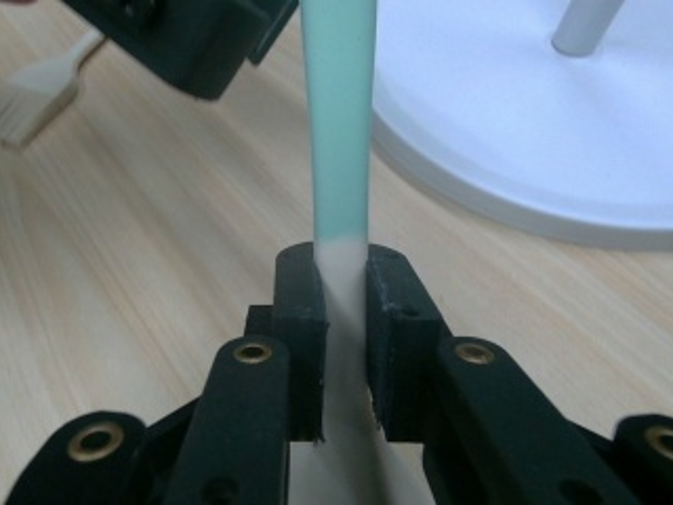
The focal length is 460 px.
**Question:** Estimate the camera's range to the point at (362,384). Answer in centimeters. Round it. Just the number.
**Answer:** 9

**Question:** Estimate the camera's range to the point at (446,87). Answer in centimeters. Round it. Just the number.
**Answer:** 20

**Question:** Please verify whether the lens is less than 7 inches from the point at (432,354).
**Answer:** yes

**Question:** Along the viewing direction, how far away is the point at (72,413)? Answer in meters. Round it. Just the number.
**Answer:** 0.13

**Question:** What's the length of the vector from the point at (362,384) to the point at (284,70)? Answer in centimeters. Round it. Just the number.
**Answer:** 18

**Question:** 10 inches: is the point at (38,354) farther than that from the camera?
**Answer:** no

